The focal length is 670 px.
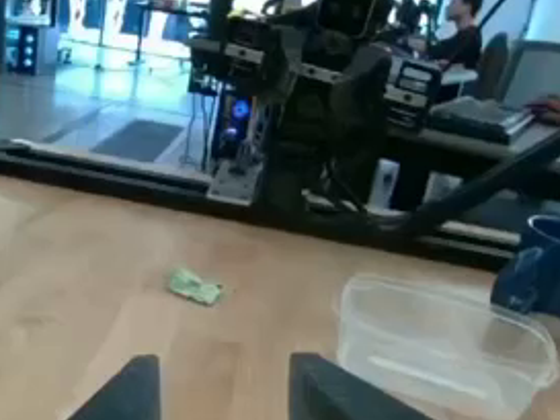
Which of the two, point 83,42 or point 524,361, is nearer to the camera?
point 524,361

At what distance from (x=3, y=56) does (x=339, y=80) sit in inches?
180.43

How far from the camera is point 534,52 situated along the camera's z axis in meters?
2.809

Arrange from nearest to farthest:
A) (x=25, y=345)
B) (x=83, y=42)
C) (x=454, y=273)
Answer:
1. (x=25, y=345)
2. (x=454, y=273)
3. (x=83, y=42)

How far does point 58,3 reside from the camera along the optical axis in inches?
180.71

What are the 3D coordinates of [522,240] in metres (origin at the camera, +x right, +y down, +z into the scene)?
(0.204, 0.028, 0.618)

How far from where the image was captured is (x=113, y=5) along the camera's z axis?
4.638m

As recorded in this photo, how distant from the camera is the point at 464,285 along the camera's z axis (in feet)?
2.294

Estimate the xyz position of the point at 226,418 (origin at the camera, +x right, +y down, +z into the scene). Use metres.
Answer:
(-0.032, 0.123, 0.385)

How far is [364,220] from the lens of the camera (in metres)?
0.767

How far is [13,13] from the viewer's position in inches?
177.41

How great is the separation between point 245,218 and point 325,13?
0.258 m

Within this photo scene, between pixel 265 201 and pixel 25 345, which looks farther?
pixel 265 201

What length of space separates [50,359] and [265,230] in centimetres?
36.3

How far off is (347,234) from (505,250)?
185mm

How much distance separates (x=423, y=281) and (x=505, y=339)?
0.568 feet

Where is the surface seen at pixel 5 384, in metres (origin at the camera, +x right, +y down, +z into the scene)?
(-0.162, 0.103, 0.367)

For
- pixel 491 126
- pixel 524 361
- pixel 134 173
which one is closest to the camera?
pixel 524 361

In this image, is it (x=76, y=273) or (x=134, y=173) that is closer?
(x=76, y=273)

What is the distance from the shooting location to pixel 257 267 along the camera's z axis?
630 millimetres

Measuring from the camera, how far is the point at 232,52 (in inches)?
23.25

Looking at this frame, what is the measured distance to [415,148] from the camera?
1196mm

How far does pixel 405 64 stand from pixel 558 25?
4151mm
